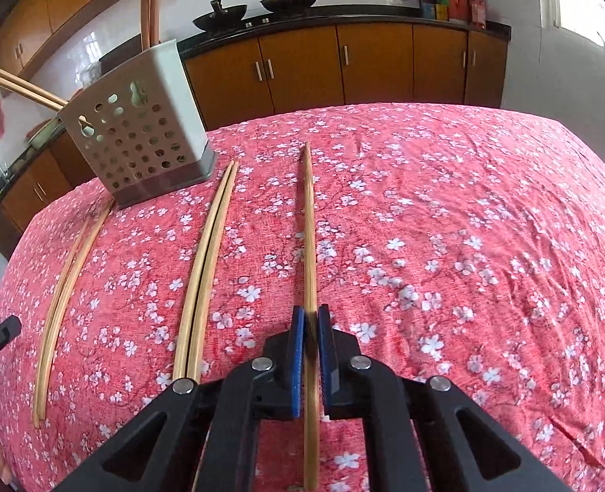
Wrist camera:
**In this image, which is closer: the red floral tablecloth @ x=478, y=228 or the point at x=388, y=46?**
red floral tablecloth @ x=478, y=228

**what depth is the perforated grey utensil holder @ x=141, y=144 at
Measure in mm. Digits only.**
200

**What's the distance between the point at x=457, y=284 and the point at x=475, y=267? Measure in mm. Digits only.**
20

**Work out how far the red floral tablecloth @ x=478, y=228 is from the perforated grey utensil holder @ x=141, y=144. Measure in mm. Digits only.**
299

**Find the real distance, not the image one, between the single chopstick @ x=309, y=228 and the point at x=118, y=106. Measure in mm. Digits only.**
207

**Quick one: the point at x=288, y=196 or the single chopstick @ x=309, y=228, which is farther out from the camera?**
point at x=288, y=196

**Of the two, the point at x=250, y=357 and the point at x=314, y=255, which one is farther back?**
point at x=314, y=255

